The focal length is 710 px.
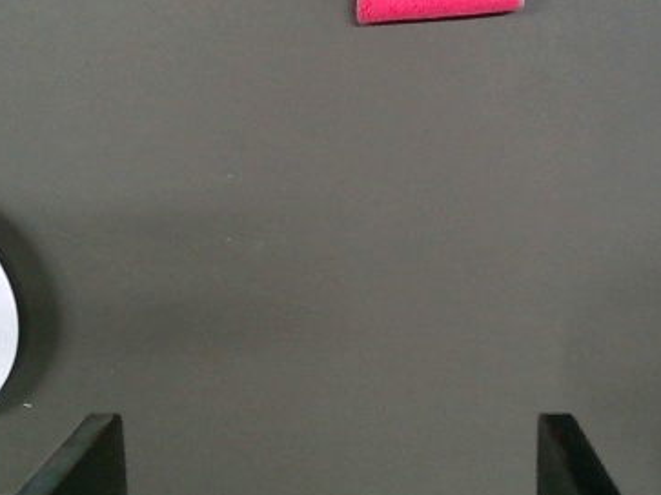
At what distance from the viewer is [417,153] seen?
1.776 feet

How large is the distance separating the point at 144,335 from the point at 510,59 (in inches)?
14.67

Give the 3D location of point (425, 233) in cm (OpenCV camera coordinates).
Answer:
(7.6, -1.1, 56.2)

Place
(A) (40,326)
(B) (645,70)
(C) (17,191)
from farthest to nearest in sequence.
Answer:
(A) (40,326) → (C) (17,191) → (B) (645,70)

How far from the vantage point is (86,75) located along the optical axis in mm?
538

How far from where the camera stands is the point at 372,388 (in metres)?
0.608

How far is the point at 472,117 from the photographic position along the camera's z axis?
53.0 centimetres

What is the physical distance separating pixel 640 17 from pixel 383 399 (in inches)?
14.49

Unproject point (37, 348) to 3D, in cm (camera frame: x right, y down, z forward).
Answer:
(-24.8, 8.5, 61.7)

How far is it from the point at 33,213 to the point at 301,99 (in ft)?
0.778

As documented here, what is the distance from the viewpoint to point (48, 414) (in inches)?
25.06

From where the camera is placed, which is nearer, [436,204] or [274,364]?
[436,204]

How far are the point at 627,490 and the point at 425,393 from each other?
7.93 inches

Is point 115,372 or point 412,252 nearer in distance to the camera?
point 412,252

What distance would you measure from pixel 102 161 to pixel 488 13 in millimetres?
319

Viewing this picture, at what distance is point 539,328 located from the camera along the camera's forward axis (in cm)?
58.1

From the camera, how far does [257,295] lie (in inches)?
23.14

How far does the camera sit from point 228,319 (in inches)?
23.47

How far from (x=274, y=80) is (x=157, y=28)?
95 mm

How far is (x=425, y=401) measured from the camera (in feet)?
1.995

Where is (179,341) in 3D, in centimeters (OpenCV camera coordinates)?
(-12.6, 7.8, 60.5)

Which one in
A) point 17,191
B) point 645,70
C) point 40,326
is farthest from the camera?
point 40,326

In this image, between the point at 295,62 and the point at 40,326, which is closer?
the point at 295,62
